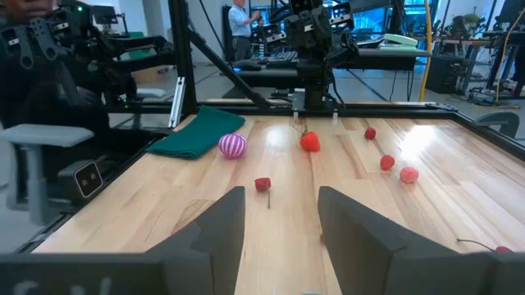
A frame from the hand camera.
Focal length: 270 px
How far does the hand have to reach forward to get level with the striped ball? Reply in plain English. Looking down the gripper's axis, the fingertips are behind the striped ball by 0.379 metres.
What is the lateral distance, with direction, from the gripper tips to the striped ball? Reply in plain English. The left/right displacement of the striped ball relative to the tool tip is 0.064 metres to the left.
